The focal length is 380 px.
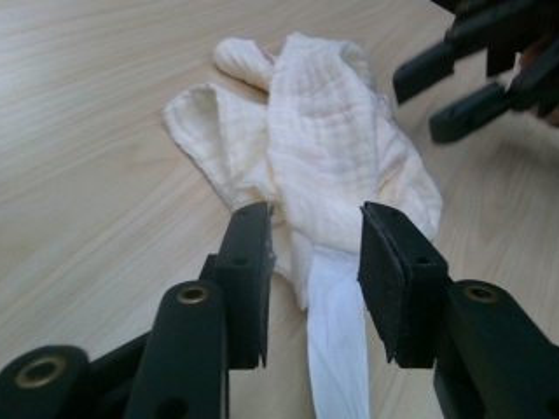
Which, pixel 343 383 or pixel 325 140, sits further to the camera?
pixel 325 140

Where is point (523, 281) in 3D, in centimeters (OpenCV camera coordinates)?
(14.4, 4.3, 22.3)

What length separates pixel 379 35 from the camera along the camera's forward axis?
36.6cm

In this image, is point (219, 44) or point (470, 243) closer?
point (470, 243)

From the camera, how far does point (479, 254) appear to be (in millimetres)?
226

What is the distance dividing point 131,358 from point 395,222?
6.4 centimetres

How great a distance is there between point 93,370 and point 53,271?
0.110 metres

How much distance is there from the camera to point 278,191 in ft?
0.598

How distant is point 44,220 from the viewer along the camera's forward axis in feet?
0.535

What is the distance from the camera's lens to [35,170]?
0.176 meters

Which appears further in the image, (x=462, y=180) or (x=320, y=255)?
(x=462, y=180)

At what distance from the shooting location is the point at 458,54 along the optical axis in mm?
229

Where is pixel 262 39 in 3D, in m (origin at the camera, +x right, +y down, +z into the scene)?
(-0.013, -0.137, 0.302)

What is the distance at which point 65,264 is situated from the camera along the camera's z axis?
15.5 cm

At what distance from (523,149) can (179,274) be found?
0.984 ft

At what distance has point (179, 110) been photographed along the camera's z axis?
0.711ft

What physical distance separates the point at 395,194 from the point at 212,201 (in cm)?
10.1

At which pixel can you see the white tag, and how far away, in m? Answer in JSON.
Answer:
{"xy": [338, 336], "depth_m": 0.158}
